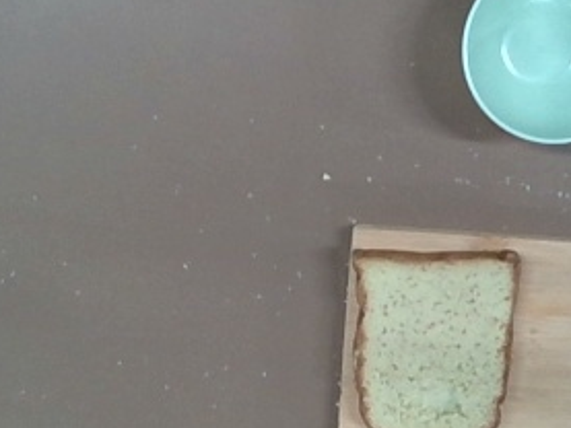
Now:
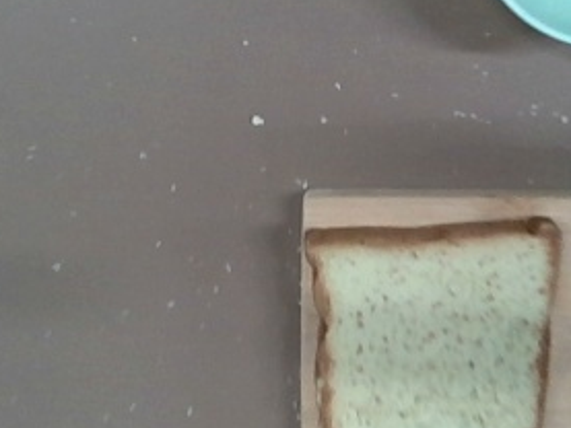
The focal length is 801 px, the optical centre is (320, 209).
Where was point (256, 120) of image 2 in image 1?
[325, 176]
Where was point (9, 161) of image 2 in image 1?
[162, 194]
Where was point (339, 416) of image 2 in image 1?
[367, 377]
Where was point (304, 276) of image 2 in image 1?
[349, 282]
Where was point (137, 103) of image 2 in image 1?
[249, 161]
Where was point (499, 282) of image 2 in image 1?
[479, 291]
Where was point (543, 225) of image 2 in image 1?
[509, 255]
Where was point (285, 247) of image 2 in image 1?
[338, 262]
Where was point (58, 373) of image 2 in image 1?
[178, 340]
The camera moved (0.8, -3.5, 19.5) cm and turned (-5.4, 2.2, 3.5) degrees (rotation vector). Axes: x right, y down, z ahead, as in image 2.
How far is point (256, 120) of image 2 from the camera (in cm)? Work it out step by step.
Match in image 1: (325, 176)
Lens distortion: small
With the camera's turn undone = (325, 176) rotated by (5.4, -2.2, -3.5) degrees = (290, 101)
Parallax in x = 290 - 256 = 34 px
Pixels from centre = 290 - 320 = -30 px
Depth = (focal length * move right - pixels from centre * move ahead) / parallax = (801 * 0.8 - (-30) * 19.5) / 34 = (640.8 - (-585)) / 34 = 1225.8 / 34 = 36.1 cm
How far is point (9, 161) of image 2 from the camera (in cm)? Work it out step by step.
Match in image 1: (162, 194)
Lens distortion: small
With the camera's turn undone = (162, 194) rotated by (5.4, -2.2, -3.5) degrees = (126, 129)
Parallax in x = 126 - 9 = 117 px
Pixels from centre = 126 - 320 = -194 px
Depth = (focal length * move right - pixels from centre * move ahead) / parallax = (801 * 0.8 - (-194) * 19.5) / 117 = (640.8 - (-3783)) / 117 = 4423.8 / 117 = 37.8 cm
